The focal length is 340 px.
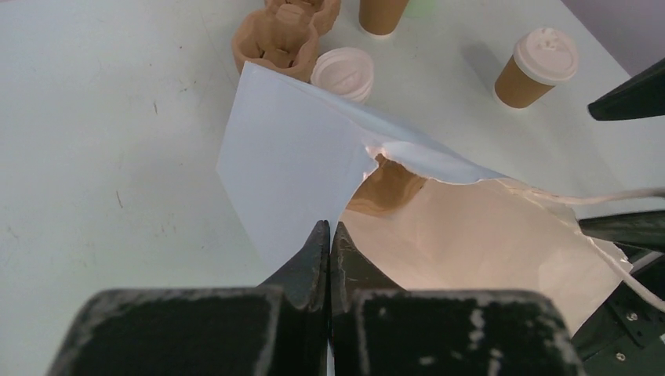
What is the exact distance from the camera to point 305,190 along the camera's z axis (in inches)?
7.08

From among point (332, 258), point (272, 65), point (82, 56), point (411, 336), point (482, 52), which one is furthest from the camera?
point (482, 52)

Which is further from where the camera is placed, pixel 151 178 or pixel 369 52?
pixel 369 52

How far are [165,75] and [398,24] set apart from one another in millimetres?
396

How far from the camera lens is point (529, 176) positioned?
50.2 cm

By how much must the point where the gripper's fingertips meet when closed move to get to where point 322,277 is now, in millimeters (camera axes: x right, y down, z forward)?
(-2, 6, -61)

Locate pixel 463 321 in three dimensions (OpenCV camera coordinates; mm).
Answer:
(12, 12, 32)

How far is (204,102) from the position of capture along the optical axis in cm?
48.7

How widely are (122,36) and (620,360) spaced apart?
81.8cm

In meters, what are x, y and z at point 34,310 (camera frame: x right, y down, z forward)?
(-0.326, 0.132, 0.363)

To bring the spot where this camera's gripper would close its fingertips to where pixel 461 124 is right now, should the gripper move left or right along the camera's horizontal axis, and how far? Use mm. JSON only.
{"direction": "right", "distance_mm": 200}

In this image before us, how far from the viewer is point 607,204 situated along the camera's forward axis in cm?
50.7

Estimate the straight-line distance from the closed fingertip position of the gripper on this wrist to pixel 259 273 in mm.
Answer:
283

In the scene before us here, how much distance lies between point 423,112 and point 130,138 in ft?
1.389

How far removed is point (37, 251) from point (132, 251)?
104 mm

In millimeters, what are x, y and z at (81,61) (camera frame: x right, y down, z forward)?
(-373, -188, 491)

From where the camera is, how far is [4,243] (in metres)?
0.386

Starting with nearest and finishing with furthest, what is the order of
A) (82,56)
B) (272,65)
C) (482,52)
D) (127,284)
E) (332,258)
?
(332,258), (127,284), (272,65), (82,56), (482,52)

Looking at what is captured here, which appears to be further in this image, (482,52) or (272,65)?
(482,52)

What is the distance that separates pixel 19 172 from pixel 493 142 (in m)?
0.651

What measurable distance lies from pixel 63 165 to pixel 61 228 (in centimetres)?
8.5

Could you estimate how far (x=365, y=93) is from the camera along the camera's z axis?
1.586ft

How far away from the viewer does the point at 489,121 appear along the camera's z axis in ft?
1.745

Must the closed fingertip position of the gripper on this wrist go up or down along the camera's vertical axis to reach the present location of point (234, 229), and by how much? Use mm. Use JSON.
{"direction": "down", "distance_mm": 33}

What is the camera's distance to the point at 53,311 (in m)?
0.365

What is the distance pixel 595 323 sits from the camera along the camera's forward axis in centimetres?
42.3

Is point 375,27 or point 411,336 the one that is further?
point 375,27
